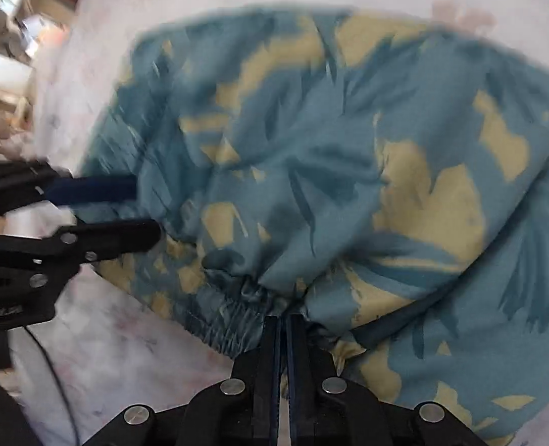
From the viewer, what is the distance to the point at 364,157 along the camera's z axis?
11.5 cm

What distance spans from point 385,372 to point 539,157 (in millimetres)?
111

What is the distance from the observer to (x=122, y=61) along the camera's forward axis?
0.233 m

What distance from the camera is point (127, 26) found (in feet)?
0.812

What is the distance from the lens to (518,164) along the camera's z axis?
0.091m

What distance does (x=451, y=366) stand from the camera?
0.102 metres

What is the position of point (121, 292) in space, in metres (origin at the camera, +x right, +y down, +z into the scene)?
(-0.101, 0.044, 0.183)

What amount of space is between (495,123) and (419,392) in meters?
0.116

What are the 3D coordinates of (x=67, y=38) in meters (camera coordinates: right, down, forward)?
(-0.291, -0.267, 0.308)

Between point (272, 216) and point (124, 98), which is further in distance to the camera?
point (124, 98)

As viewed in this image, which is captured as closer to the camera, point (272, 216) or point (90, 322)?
point (272, 216)

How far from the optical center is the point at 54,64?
0.302 m

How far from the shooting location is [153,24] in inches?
8.89

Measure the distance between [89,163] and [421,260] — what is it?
232mm

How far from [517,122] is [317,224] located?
0.096 m

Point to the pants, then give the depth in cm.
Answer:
(347, 153), 11.9 cm

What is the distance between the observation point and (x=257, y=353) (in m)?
0.095

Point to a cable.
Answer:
(54, 375)

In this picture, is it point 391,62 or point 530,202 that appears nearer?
point 530,202
